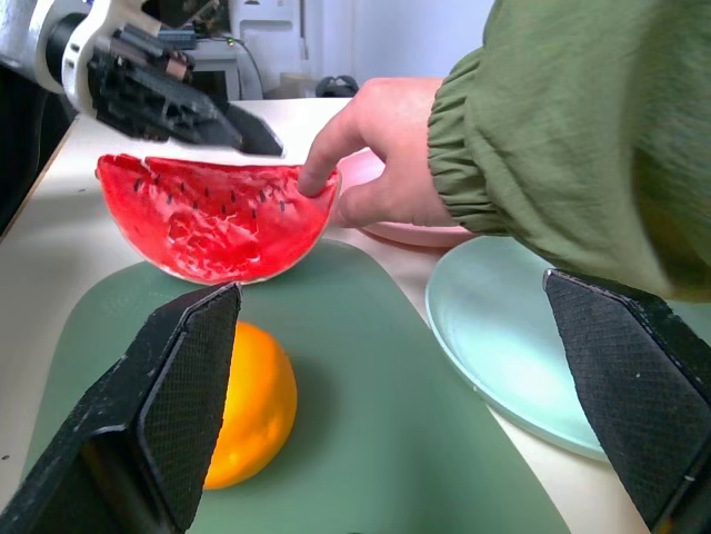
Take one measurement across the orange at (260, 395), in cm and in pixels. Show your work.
Physical size ≈ 5.6 cm
Endpoints: (243, 479), (272, 337)
Size in pixels = sqrt((272 - 243)^2 + (479 - 337)^2) = 145 px
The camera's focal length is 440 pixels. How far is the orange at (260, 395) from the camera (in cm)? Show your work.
Distance from the camera = focal length * physical size / size in pixels = 440 * 5.6 / 145 = 17.0 cm
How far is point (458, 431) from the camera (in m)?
0.219
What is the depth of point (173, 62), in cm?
26.8
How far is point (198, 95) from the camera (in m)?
0.275
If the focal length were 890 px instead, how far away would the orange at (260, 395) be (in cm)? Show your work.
Distance from the camera = focal length * physical size / size in pixels = 890 * 5.6 / 145 = 34.4 cm
